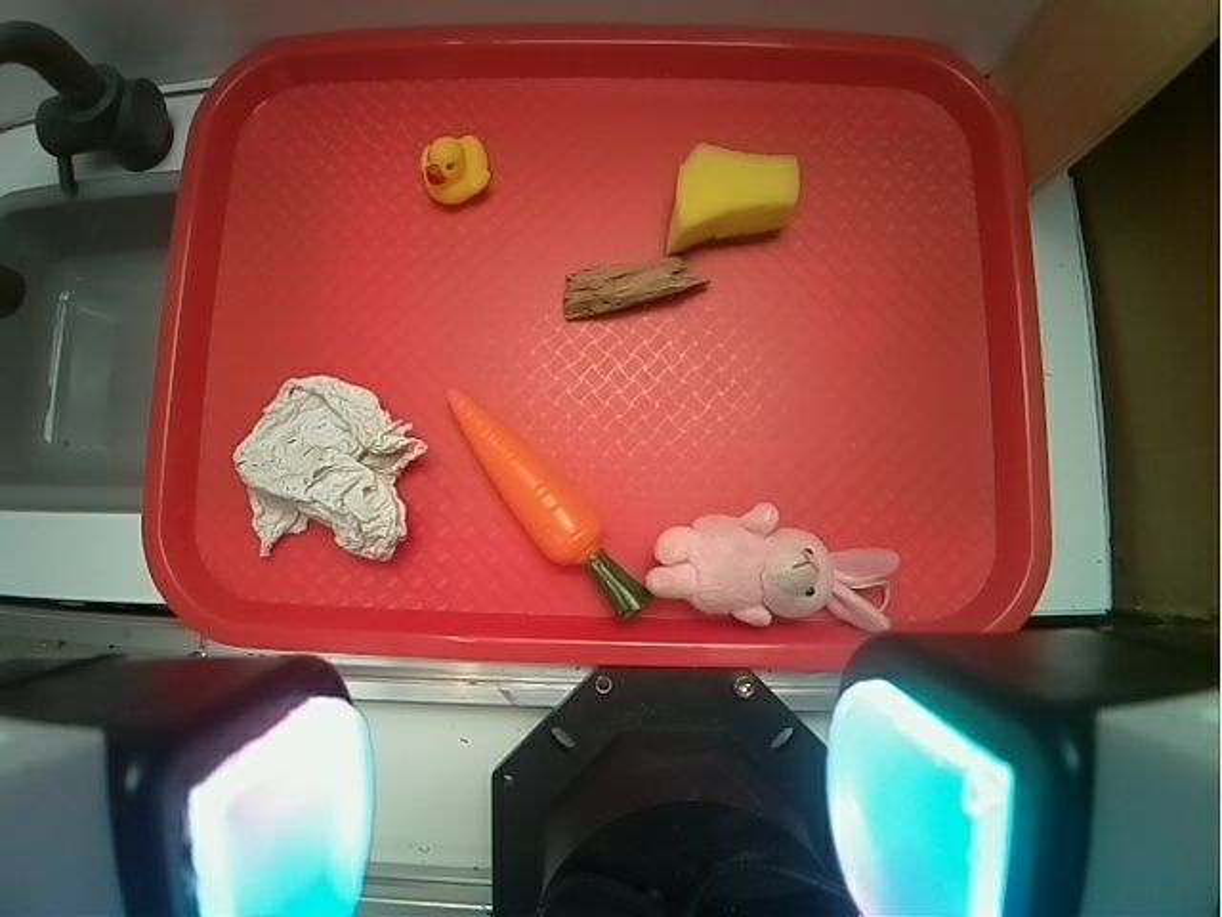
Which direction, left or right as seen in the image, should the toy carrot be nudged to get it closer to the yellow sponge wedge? right
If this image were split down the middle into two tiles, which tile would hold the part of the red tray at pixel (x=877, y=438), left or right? right
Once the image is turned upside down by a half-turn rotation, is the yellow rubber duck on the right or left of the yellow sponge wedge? right
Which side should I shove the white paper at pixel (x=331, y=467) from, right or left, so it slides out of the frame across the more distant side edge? left
